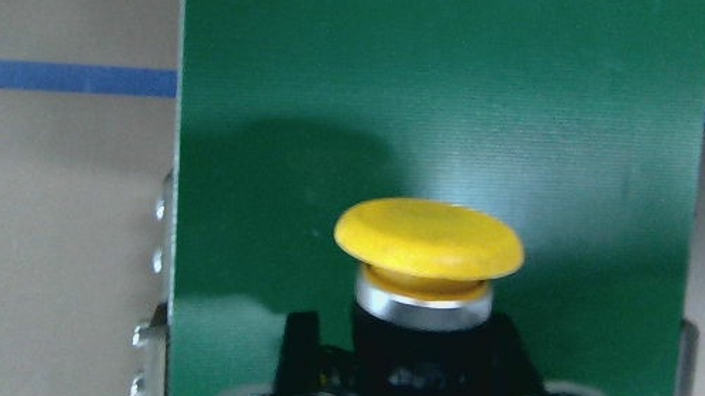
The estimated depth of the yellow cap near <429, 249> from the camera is 13.4 cm.
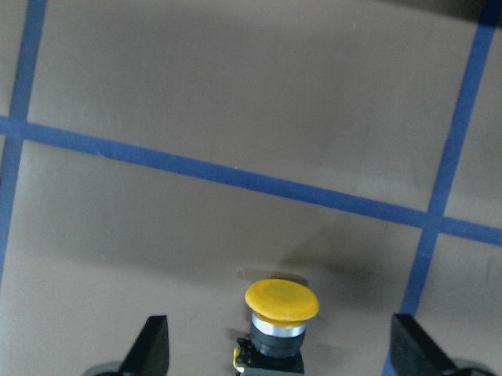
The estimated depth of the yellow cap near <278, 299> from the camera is 18.2 cm.
